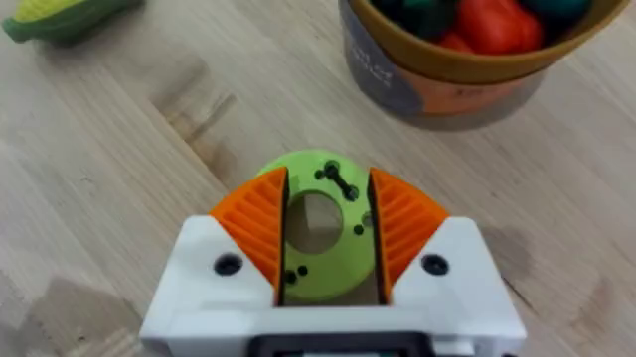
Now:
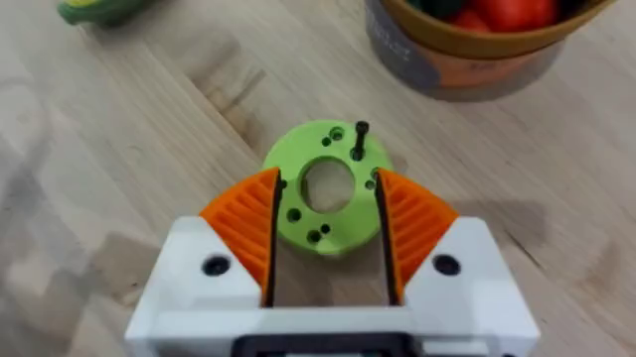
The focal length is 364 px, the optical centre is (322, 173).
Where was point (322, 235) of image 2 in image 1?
[298, 277]
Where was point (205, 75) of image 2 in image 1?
[169, 100]
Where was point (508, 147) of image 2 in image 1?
[494, 178]
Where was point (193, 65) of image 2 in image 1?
[155, 88]
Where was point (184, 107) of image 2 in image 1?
[145, 134]
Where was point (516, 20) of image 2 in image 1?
[502, 43]
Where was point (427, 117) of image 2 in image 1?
[409, 146]
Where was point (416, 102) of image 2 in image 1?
[398, 130]
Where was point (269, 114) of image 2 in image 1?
[240, 142]
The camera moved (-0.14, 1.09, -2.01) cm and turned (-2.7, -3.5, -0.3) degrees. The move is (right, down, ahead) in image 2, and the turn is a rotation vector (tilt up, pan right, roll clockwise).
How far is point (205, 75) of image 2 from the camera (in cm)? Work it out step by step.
Same point in image 1: (169, 100)
Lens distortion: small
Corrected for the turn = (169, 100) rotated by (2.7, 3.5, 0.3) degrees = (194, 83)
Disparity in x = 194 - 205 = -11 px
Pixels from centre = 194 - 322 = -128 px
Depth = (focal length × move right - pixels from centre × move ahead) / disparity = (364 × (-0.14) - (-128) × (-2.01)) / (-11) = (-50.96 - 257.28) / (-11) = -308.24 / (-11) = 28.0 cm
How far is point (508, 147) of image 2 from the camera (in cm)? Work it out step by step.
Same point in image 1: (494, 178)
Lens distortion: small
Corrected for the turn = (494, 178) rotated by (2.7, 3.5, 0.3) degrees = (522, 162)
Disparity in y = 162 - 147 = 15 px
Pixels from centre = 162 - 173 = -11 px
Depth = (focal length × move down - pixels from centre × move ahead) / disparity = (364 × 1.09 - (-11) × (-2.01)) / 15 = (396.76 - 22.11) / 15 = 374.65 / 15 = 25.0 cm
